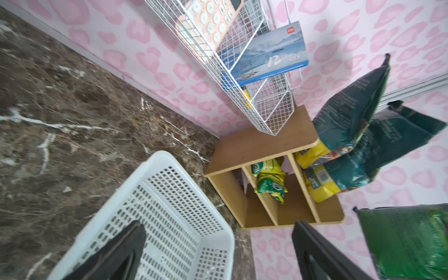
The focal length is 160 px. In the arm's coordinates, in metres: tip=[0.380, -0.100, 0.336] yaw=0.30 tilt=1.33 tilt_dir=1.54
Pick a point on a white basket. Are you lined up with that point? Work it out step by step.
White basket: pixel (189, 249)
Where the gripper would land, going straight down: (76, 254)
Offset right in the image ≈ 0.285 m
Offset up in the image ≈ 0.038 m
Image right, in the arm's axes = (cos(yaw), sin(yaw)) = (cos(0.30), sin(0.30)) = (0.955, 0.296)
Image up, in the arm's axes = (-sin(yaw), cos(yaw)) = (-0.296, 0.955)
Move = offset right × image right + offset up × image up = 0.285 × (0.955, 0.296) + 0.038 × (-0.296, 0.955) = (0.261, 0.121) m
Target = tip + move = (0.380, -0.100) + (0.261, 0.121) = (0.641, 0.021) m
Distance to move = √(0.261² + 0.121²) = 0.288 m
Lined up (within 0.02 m)? 0.288 ≥ 0.02, so no
